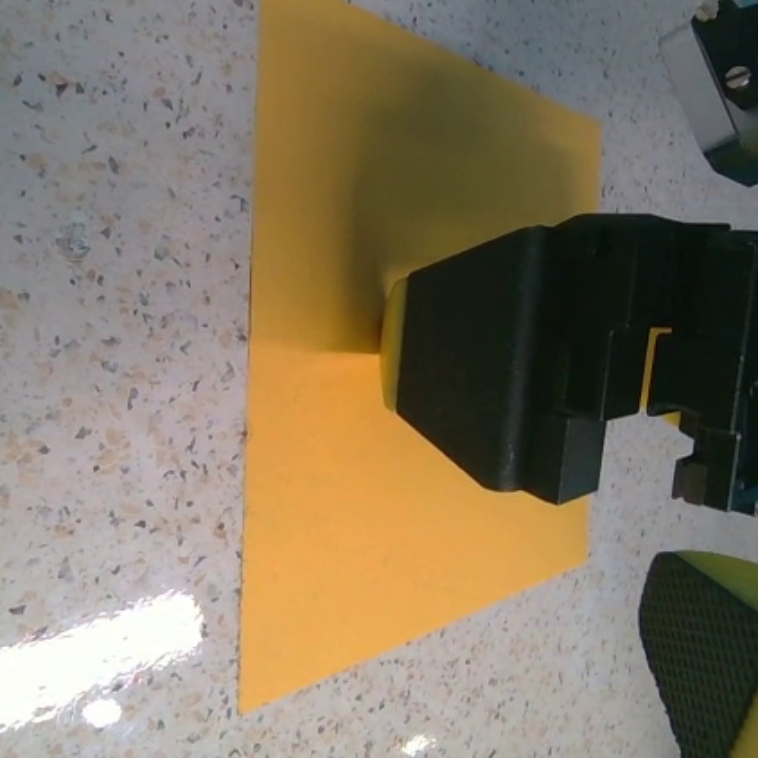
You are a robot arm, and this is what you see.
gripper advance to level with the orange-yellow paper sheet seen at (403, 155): 15.4 cm
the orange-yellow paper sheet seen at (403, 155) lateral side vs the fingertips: Right
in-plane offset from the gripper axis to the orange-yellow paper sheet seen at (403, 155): Right: 3.1 cm / up: 2.0 cm
